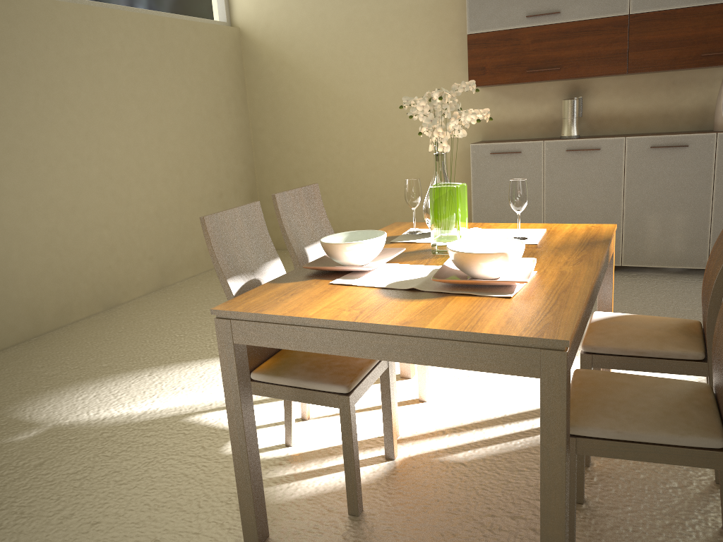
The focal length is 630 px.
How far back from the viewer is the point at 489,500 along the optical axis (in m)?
2.14

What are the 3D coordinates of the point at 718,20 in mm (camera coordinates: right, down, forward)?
(2357, -1653, 4135)

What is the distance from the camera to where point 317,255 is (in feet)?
8.95

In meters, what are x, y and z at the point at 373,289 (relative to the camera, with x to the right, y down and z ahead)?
(0.04, 0.06, 1.90)

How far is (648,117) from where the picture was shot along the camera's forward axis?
475 cm

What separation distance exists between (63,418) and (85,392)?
0.30m

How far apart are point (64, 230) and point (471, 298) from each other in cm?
360

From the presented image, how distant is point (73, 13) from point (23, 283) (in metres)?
1.91

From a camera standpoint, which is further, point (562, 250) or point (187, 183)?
point (187, 183)

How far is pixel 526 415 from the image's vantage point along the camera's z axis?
106 inches

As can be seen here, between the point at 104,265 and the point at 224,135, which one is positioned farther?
the point at 224,135

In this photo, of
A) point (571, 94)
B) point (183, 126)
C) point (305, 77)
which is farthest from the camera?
point (305, 77)

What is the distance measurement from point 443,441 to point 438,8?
13.0ft

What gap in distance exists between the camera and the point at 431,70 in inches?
212

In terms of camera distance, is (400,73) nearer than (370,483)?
No

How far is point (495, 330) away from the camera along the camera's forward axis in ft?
4.86

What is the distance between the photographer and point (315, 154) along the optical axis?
606 centimetres

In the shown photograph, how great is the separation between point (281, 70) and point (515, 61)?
2.33m

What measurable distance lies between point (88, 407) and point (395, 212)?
11.3 ft

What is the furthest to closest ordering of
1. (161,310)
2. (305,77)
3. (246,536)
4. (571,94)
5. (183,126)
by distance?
(305,77)
(183,126)
(571,94)
(161,310)
(246,536)

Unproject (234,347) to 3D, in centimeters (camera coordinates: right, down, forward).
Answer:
(-37, 22, 183)

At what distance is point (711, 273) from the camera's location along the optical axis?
2114 mm

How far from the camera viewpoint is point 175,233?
5398 mm
